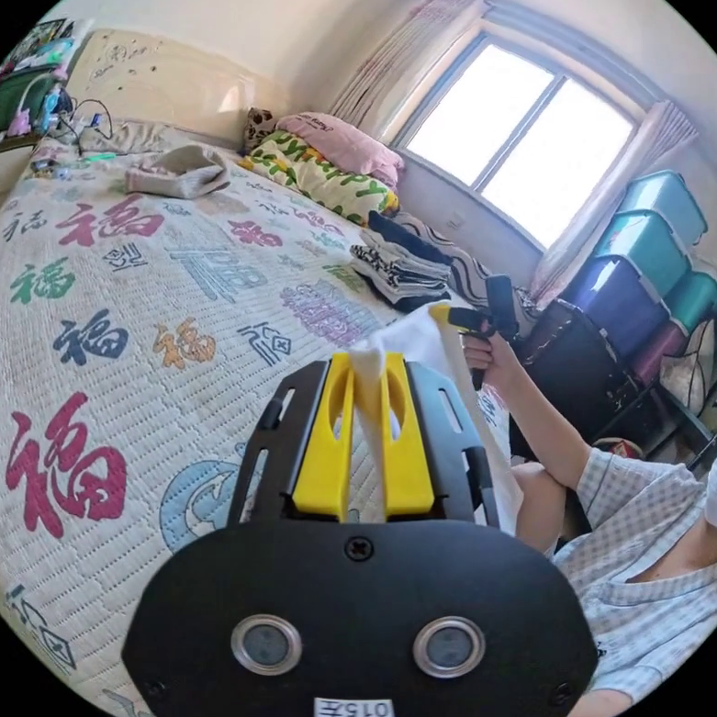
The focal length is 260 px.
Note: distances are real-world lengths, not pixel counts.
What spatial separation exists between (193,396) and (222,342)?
80mm

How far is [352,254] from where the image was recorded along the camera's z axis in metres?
0.67

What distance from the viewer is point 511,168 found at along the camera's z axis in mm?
1358

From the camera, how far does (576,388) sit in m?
0.93

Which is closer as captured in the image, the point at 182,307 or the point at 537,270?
the point at 182,307

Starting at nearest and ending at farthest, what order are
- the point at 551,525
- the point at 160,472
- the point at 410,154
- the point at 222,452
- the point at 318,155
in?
the point at 160,472
the point at 222,452
the point at 551,525
the point at 318,155
the point at 410,154

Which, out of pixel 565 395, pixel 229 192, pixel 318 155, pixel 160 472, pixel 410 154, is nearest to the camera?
pixel 160 472

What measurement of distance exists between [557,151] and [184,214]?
2295 mm

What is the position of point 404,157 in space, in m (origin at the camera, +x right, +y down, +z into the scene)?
(0.327, -1.466, 1.514)

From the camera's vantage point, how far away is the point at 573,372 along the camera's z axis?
92.6 cm

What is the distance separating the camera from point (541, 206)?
1.37 m

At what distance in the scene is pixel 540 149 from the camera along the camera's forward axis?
1192 mm

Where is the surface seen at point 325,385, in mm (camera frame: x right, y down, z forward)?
(-13, 11, 102)

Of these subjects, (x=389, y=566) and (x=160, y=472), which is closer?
(x=389, y=566)

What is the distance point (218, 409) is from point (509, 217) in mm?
1952

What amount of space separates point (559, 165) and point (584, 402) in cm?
167.7

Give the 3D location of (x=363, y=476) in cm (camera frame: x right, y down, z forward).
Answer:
(0.4, 12.1, 25.0)

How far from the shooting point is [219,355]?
26.4cm

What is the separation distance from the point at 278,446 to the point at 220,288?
13.45 inches

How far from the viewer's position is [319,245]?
0.66 meters

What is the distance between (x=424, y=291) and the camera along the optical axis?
0.70 metres

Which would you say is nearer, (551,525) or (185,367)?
(185,367)

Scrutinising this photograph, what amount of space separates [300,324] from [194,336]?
16.0 cm
